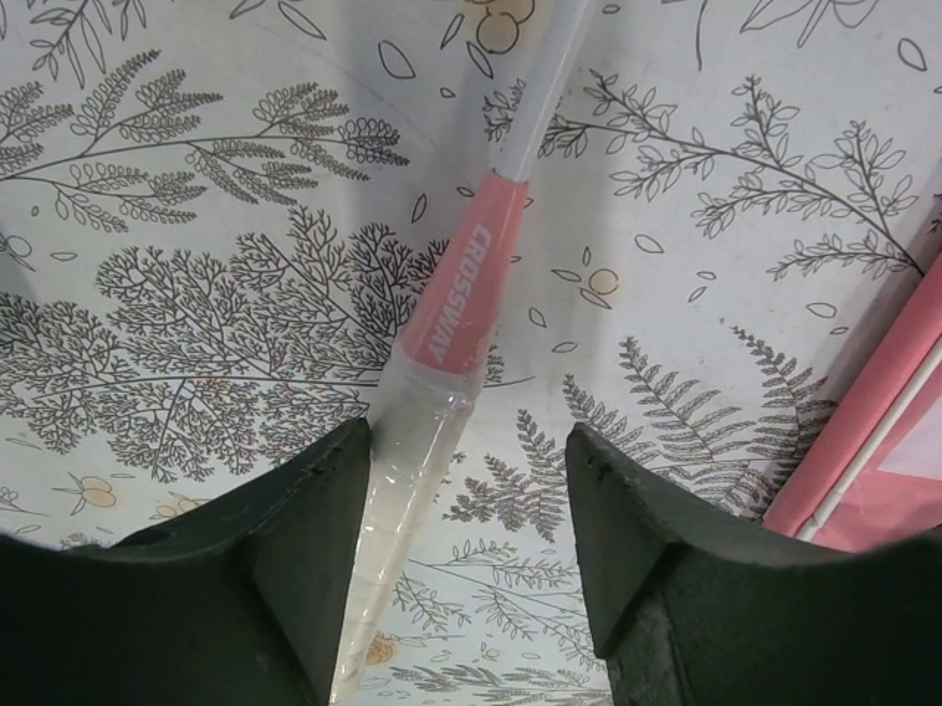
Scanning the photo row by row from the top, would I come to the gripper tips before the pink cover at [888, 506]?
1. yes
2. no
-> 1
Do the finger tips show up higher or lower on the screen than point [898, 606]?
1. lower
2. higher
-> 2
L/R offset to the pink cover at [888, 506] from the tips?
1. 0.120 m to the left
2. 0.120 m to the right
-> 2
